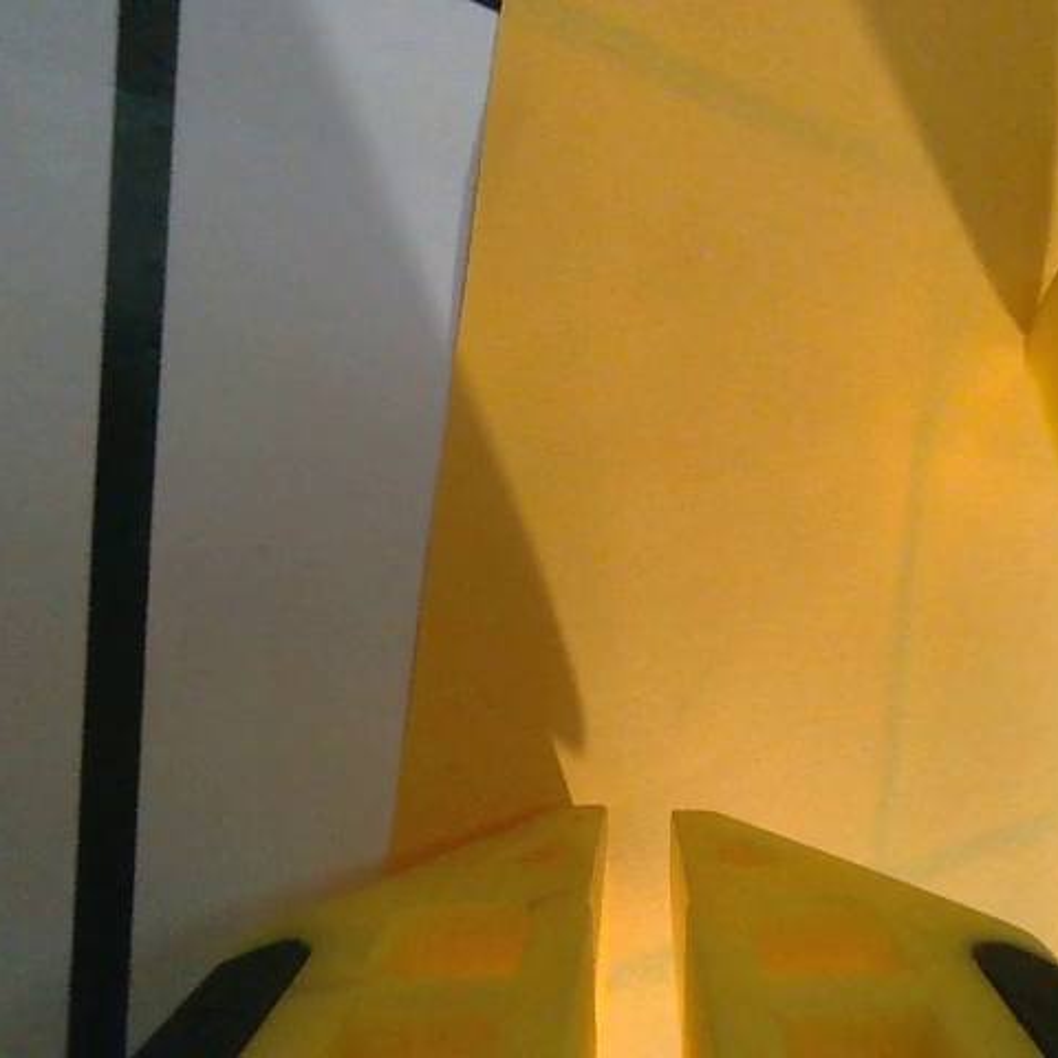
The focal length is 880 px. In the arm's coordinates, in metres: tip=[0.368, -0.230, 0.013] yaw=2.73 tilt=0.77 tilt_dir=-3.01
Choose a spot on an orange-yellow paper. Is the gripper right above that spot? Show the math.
Orange-yellow paper: pixel (768, 571)
Spot straight below the gripper: (607, 835)
Gap right in the image: about 0.024 m
Gap up in the image: about 0.028 m
Image right, in the arm's axes = (cos(yaw), sin(yaw)) = (cos(2.73), sin(2.73)) = (-0.916, 0.400)
Image up, in the arm's axes = (-sin(yaw), cos(yaw)) = (-0.400, -0.916)
Move = gap right * image right + gap up * image up = 0.024 * (-0.916, 0.400) + 0.028 * (-0.400, -0.916) = (-0.033, -0.016) m
Goal = tip + move = (0.368, -0.230) + (-0.033, -0.016) = (0.335, -0.246) m
Distance to move = sqrt((-0.033)^2 + (-0.016)^2) = 0.037 m
Lined up (within 0.02 m)? 0.037 >= 0.02, so no
